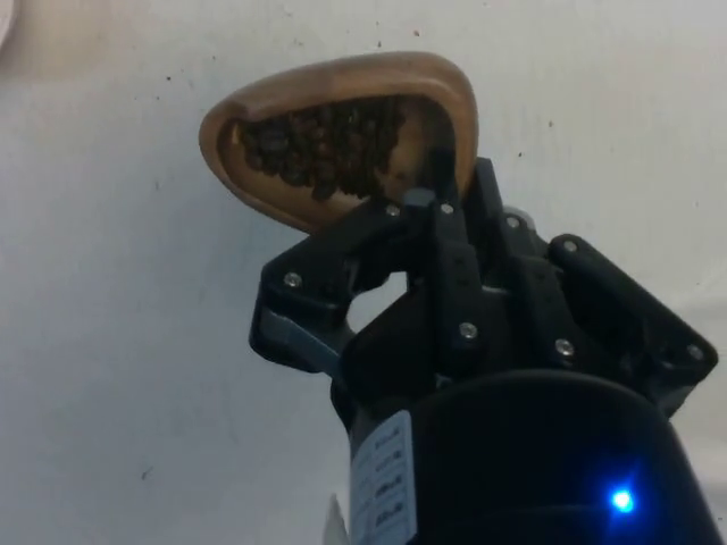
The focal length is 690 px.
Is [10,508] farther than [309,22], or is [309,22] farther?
[10,508]

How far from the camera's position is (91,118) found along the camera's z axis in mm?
436

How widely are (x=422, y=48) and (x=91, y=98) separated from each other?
0.678 feet

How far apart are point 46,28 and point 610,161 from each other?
36.6cm

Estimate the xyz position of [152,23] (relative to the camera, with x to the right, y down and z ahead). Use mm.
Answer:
(-126, -155, 413)

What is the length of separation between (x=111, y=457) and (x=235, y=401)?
0.113 meters

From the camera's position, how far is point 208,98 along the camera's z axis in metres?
0.435

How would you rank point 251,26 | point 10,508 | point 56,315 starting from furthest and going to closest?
1. point 10,508
2. point 56,315
3. point 251,26

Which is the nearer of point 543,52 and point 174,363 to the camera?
point 543,52

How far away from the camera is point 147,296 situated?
49.6cm

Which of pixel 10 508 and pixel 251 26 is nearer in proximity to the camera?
pixel 251 26

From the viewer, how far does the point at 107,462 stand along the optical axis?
562mm

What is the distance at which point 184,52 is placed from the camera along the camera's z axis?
422 millimetres

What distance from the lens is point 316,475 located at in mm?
583

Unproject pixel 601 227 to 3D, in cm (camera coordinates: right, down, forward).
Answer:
(16.7, -4.1, 49.3)

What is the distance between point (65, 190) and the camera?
45.6cm

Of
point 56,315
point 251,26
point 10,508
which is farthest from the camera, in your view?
point 10,508

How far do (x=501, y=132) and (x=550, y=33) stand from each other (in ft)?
0.215

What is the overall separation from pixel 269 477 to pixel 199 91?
319mm

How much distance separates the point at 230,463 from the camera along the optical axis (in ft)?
1.875

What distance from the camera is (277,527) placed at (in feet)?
1.992

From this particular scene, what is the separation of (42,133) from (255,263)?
0.515ft

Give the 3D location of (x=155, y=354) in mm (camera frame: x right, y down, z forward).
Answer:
(-157, 52, 518)
